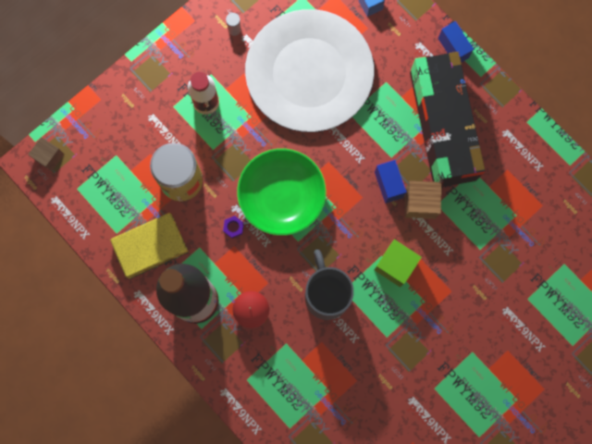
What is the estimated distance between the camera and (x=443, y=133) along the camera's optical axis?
1.394 m

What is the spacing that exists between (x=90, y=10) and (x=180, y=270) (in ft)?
3.503

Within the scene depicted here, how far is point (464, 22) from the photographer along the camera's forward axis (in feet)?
7.987

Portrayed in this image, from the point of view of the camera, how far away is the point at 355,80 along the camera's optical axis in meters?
1.475

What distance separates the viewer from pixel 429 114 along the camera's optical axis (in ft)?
4.594

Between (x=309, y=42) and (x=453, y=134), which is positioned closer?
(x=453, y=134)

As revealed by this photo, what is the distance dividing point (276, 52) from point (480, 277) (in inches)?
20.87

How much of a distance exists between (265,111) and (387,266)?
0.343 metres

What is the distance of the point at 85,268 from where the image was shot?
229.9 cm

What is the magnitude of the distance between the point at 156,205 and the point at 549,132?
69.5cm

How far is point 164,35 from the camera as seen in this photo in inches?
59.06

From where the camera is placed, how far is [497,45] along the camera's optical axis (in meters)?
2.422

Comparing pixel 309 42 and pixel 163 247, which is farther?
pixel 309 42

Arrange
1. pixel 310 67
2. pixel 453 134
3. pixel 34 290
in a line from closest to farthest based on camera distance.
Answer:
pixel 453 134, pixel 310 67, pixel 34 290

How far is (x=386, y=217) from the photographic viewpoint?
1441 millimetres

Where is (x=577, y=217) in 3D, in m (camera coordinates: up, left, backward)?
(0.007, -0.483, -1.442)

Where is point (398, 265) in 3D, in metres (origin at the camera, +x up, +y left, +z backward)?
(-0.070, -0.167, -1.372)
